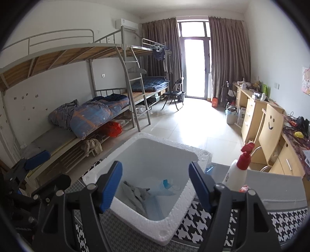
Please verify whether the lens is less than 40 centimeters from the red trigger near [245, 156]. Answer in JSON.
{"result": true}
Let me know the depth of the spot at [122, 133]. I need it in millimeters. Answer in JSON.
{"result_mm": 2013}
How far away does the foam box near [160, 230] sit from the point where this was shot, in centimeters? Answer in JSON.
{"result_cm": 10.0}
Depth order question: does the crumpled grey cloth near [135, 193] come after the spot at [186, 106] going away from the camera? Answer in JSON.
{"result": false}
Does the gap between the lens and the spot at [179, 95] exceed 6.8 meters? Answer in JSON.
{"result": false}
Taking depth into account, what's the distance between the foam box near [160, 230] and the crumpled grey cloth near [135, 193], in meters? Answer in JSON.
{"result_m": 0.139}
